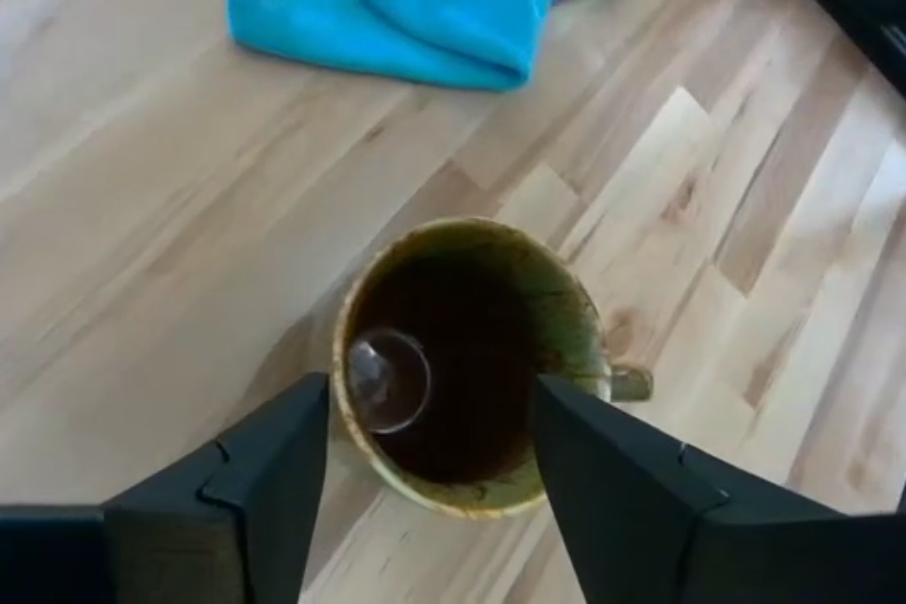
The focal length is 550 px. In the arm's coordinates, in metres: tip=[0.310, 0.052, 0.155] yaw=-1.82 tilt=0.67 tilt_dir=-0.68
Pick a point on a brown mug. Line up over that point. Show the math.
Brown mug: pixel (473, 361)
Spot straight below the gripper: (365, 414)
Gap right in the picture: about 0.076 m
Gap up in the picture: about 0.030 m
Picture right, in the arm's axes = (cos(yaw), sin(yaw)) = (cos(-1.82), sin(-1.82)) = (-0.247, -0.969)
Picture up, in the arm's axes = (-sin(yaw), cos(yaw)) = (0.969, -0.247)
Move = gap right * picture right + gap up * picture up = 0.076 * (-0.247, -0.969) + 0.030 * (0.969, -0.247) = (0.010, -0.081) m
New position = tip + move = (0.310, 0.052) + (0.010, -0.081) = (0.320, -0.029) m
Length of the move = sqrt(0.010^2 + (-0.081)^2) = 0.082 m
Lined up already (within 0.02 m)? 0.082 >= 0.02, so no
